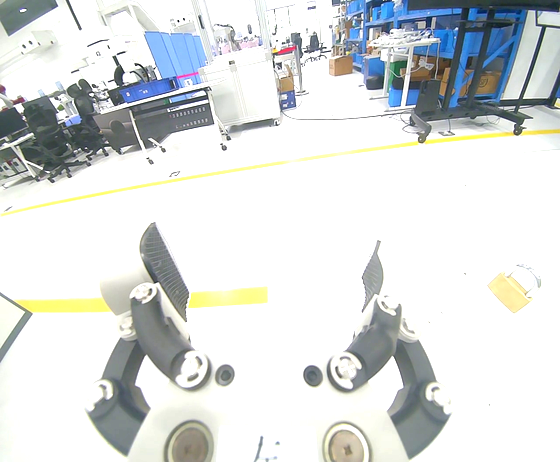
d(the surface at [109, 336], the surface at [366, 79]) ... 5.42 m
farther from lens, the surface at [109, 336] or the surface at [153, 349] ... the surface at [109, 336]
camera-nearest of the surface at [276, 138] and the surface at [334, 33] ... the surface at [276, 138]
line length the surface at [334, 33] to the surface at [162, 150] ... 6.22 m
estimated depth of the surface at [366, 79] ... 4.02 m
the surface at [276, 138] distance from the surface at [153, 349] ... 2.97 m
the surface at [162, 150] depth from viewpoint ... 3.08 m
